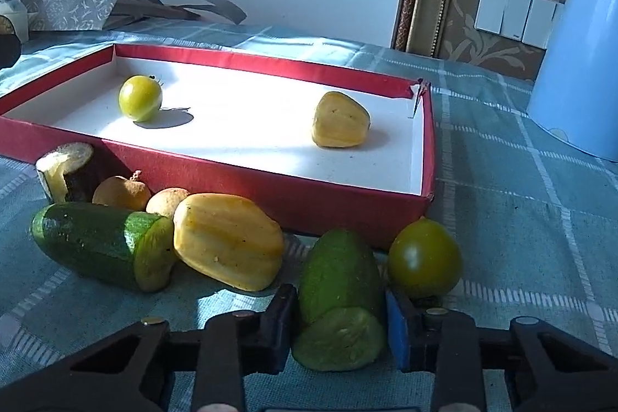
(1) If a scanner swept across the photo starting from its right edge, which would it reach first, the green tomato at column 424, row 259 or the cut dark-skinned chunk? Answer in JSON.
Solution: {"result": "the green tomato"}
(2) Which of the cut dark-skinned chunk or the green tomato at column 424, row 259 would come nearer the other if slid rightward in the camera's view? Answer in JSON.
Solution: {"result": "the cut dark-skinned chunk"}
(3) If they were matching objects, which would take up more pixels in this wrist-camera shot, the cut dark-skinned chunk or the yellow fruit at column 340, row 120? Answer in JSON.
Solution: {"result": "the cut dark-skinned chunk"}
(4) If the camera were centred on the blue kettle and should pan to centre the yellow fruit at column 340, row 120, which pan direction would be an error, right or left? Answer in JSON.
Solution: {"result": "right"}
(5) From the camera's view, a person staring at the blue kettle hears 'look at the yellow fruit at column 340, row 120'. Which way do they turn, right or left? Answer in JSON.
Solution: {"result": "left"}
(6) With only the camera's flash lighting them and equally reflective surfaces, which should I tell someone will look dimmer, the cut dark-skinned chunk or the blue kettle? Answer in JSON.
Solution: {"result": "the blue kettle"}
